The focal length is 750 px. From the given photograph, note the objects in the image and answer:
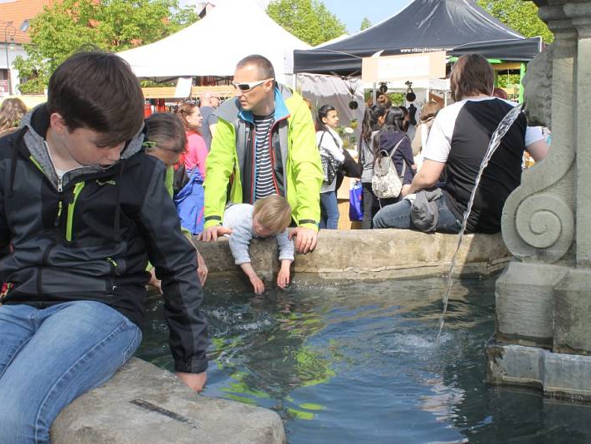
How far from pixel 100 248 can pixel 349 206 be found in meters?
7.62

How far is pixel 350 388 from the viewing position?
11.1 feet

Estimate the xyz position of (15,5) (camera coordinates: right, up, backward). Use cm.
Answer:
(-2680, 2069, -7197)

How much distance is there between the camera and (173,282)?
271 centimetres

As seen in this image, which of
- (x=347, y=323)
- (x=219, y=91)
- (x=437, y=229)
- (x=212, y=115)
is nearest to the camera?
(x=347, y=323)

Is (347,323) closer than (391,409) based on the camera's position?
No

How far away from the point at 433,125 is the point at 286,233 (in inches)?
49.5

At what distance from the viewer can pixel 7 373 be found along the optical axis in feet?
7.56

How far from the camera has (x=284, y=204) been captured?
4.93 meters

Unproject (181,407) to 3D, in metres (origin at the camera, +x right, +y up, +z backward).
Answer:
(-0.35, -0.56, -2.29)

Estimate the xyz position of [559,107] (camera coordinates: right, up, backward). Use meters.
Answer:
(1.14, 0.49, -3.25)

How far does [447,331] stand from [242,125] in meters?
2.03

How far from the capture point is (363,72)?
42.0 ft

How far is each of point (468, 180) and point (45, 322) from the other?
3411 mm

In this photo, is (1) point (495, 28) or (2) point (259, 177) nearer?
(2) point (259, 177)

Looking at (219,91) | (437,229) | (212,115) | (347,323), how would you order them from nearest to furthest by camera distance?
1. (347,323)
2. (437,229)
3. (212,115)
4. (219,91)

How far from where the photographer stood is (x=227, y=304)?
15.7ft

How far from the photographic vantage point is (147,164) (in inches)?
105

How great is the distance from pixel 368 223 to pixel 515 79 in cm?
2683

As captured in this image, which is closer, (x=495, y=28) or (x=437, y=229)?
(x=437, y=229)

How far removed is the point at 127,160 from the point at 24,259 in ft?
1.60

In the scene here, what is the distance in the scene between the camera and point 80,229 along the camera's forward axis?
2.59 m

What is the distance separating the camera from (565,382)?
3.18 m
